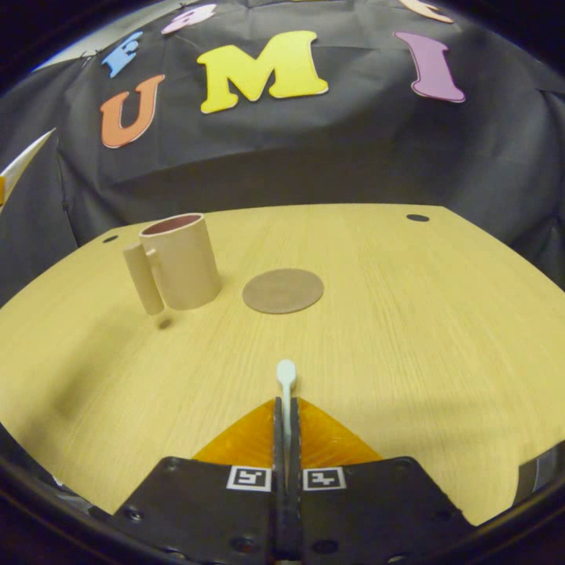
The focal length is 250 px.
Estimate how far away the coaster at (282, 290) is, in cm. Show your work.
Actual span ≈ 8.4 cm
Edge pixels: (243, 291), (324, 291)
Apparent span = 324 - 243 = 81 px
Depth = focal length · actual span / apparent span = 250 · 8.4 / 81 = 25.9 cm
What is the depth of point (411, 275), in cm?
26.1
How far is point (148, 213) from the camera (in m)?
0.68
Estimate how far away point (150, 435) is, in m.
0.12
